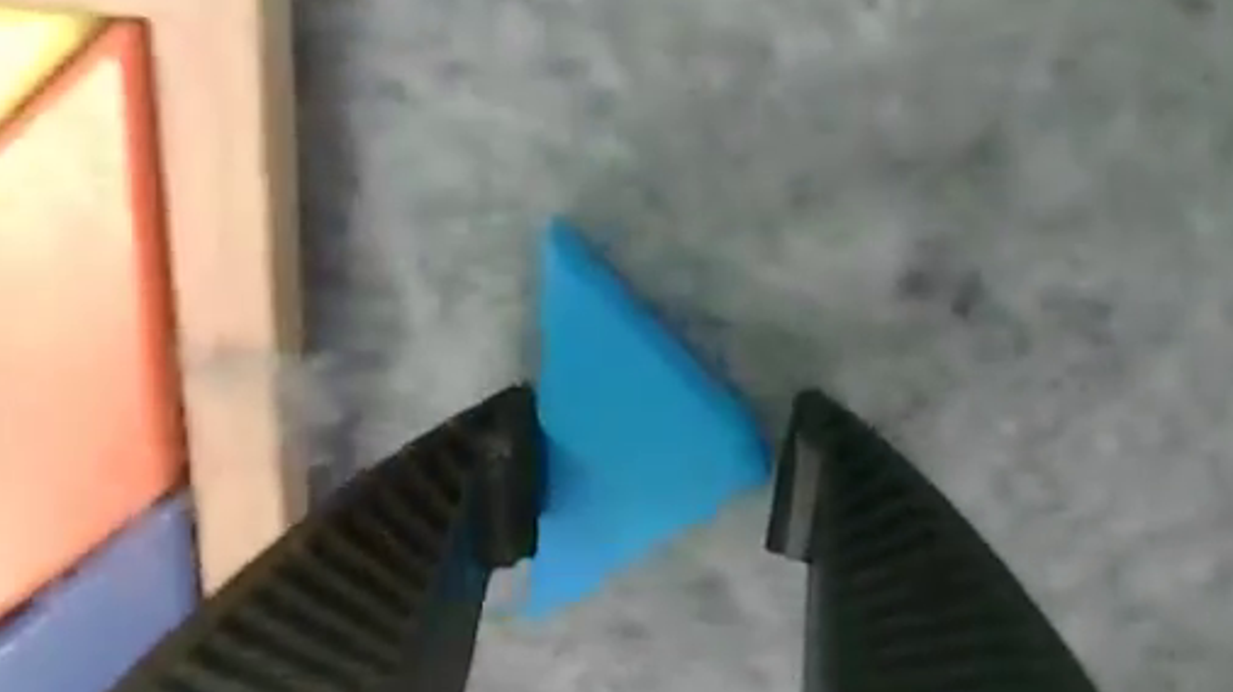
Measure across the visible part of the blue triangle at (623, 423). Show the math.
Real size ≈ 2.2 cm
Opposite edges: (539, 418), (757, 432)
Size in the image = √((757 − 539)² + (432 − 418)²) = 218 px
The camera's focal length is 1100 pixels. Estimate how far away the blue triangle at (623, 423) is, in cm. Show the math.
Depth = focal length × real size / size in the image = 1100 × 2.2 / 218 = 11.1 cm
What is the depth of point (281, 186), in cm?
10.2
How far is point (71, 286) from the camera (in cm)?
10.3
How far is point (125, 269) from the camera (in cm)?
10.3
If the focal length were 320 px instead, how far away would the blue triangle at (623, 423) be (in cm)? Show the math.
Depth = focal length × real size / size in the image = 320 × 2.2 / 218 = 3.2 cm
